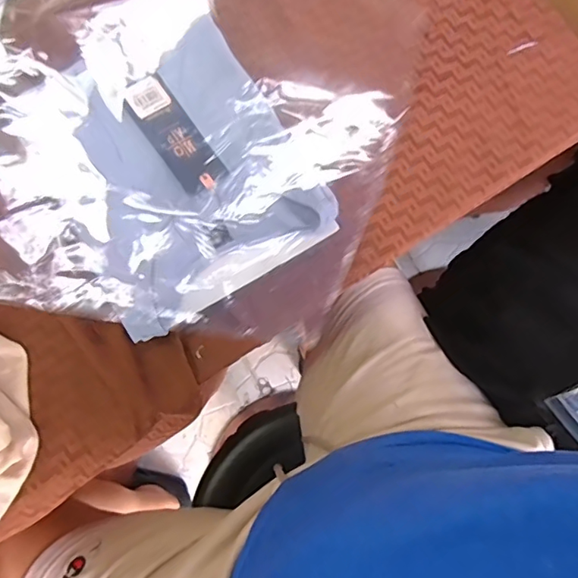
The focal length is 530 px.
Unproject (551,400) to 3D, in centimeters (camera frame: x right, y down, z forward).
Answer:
(23.9, 10.2, 48.1)

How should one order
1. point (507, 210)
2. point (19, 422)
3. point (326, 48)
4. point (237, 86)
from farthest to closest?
point (507, 210)
point (326, 48)
point (237, 86)
point (19, 422)

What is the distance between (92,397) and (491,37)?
535mm

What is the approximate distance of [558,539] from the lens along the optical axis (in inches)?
9.35

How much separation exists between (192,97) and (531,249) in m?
0.38

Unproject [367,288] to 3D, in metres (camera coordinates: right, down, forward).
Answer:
(0.089, 0.000, 0.601)

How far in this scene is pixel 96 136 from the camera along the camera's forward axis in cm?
46.2

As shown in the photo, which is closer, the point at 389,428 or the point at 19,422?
the point at 19,422

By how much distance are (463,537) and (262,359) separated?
33.37 inches

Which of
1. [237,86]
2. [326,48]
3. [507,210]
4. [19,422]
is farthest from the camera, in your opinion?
[507,210]

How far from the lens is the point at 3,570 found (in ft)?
1.72

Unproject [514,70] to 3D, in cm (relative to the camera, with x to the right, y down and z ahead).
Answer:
(23.1, -22.3, 56.1)

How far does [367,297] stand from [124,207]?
279 millimetres

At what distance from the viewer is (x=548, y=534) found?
0.24 m

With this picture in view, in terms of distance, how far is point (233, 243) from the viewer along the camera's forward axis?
0.48 m

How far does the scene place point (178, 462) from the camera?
3.426 feet

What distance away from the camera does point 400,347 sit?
567 mm

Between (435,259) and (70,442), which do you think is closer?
(70,442)

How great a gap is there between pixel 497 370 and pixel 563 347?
0.205ft

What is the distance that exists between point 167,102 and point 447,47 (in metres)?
0.29

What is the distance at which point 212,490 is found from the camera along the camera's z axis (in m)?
0.61

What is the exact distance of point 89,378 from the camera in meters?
0.45

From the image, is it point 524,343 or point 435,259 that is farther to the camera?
point 435,259
